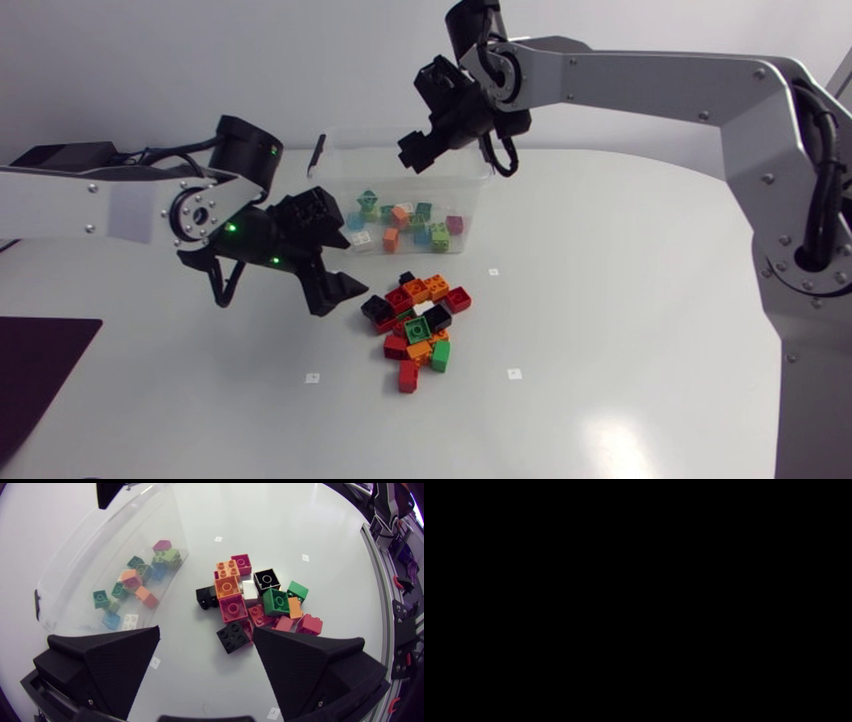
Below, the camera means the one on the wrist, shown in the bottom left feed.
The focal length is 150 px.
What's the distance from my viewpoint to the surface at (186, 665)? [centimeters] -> Approx. 20.5 centimeters.
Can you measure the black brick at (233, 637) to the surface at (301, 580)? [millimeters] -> Approx. 169 millimeters.
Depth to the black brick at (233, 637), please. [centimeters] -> Approx. 17.2 centimeters.
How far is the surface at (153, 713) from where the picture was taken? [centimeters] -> Approx. 17.0 centimeters.
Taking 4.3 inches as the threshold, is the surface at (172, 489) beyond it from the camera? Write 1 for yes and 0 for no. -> 1
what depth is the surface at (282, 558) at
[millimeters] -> Approx. 263 millimeters.
